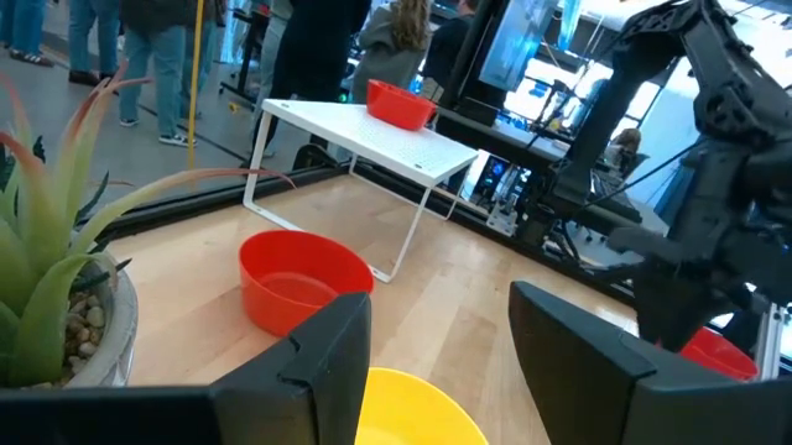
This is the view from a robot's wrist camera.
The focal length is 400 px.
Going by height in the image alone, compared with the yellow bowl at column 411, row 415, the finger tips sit higher.
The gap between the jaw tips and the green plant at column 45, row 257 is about 16.7 centimetres.
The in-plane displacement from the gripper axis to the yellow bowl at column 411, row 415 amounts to 0.2 centimetres to the left and 15.4 centimetres down.
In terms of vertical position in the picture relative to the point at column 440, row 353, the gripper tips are further up.
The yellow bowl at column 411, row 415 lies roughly 18.9 centimetres from the fingertips.
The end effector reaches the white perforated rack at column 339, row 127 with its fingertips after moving 7.9 centimetres to the left, 0.5 centimetres up and 37.1 centimetres forward.
